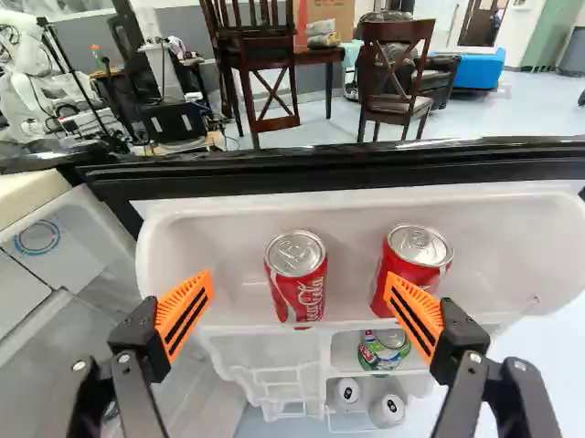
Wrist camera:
the silver can seen at (347, 391) distance to camera ... 55.3 centimetres.
the point at (82, 304) distance to camera ... 49.9 centimetres.
the point at (157, 252) depth (from camera) ... 18.1 centimetres.
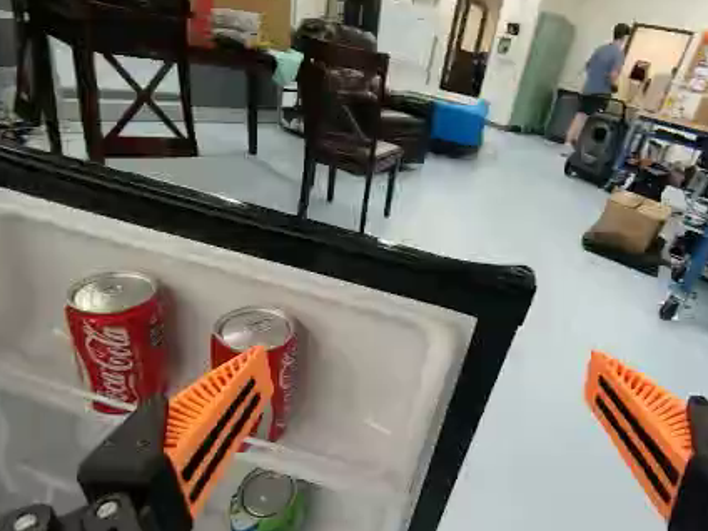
the point at (490, 187) distance to camera ... 346.7 centimetres.
the point at (249, 101) distance to camera ... 311.4 centimetres.
the point at (558, 286) depth (from camera) ... 198.9 centimetres.
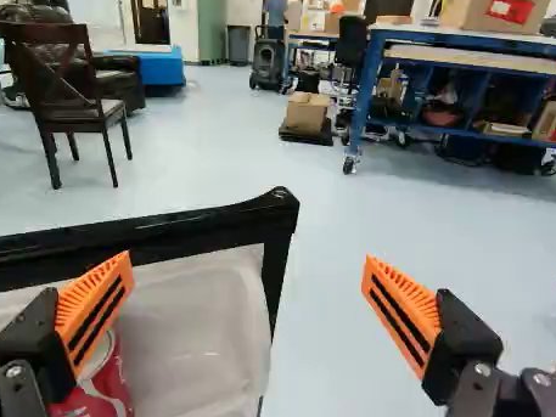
the wooden chair seen at (69, 95) distance to camera ... 153.8 centimetres.
the point at (97, 0) distance to camera ... 574.7 centimetres.
the point at (122, 16) depth (from camera) ... 617.7 centimetres.
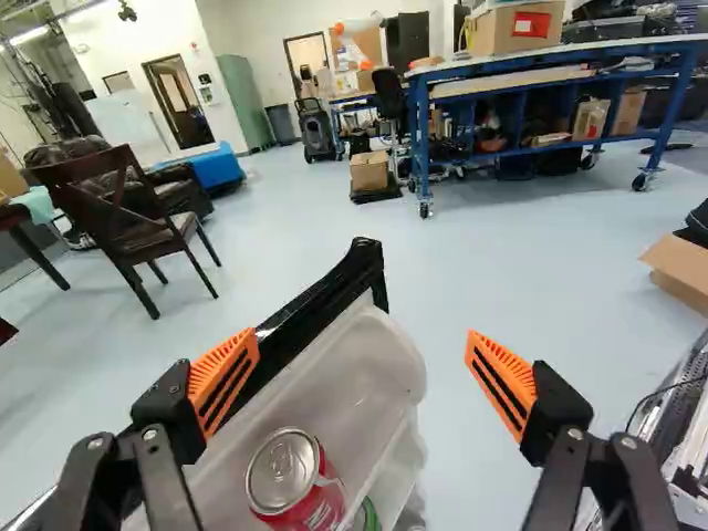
the cardboard box seen at (498, 37) distance to camera ... 149.9 centimetres.
the point at (85, 77) distance to camera ... 527.9 centimetres.
the point at (587, 479) depth (from camera) ... 10.1 centimetres.
